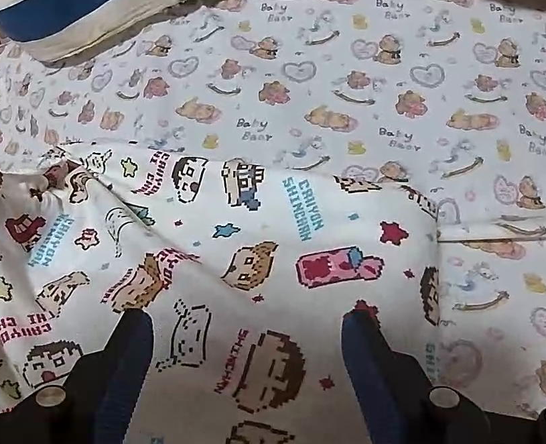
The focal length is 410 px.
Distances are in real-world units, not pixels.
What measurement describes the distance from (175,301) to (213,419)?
0.06m

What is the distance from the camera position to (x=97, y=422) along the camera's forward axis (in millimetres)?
68

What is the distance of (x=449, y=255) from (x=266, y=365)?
0.16 metres

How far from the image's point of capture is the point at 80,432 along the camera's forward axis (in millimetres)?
65

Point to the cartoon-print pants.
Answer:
(267, 293)

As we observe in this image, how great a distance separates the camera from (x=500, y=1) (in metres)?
0.36

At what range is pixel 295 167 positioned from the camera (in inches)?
13.34

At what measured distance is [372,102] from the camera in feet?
1.21

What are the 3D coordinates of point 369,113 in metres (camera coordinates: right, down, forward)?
(0.089, -0.098, 0.362)

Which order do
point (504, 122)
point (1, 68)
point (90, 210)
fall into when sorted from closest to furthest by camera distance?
1. point (90, 210)
2. point (504, 122)
3. point (1, 68)

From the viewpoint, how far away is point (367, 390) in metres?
0.09

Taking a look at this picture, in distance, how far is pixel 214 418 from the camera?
0.478 feet

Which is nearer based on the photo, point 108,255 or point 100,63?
point 108,255

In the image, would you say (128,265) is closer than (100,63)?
Yes

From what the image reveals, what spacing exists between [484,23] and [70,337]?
1.506ft

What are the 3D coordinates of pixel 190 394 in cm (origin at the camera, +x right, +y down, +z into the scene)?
(-3.2, 6.8, 15.1)

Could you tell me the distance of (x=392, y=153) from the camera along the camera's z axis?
0.33 meters

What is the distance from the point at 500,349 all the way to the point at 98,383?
19.6 cm
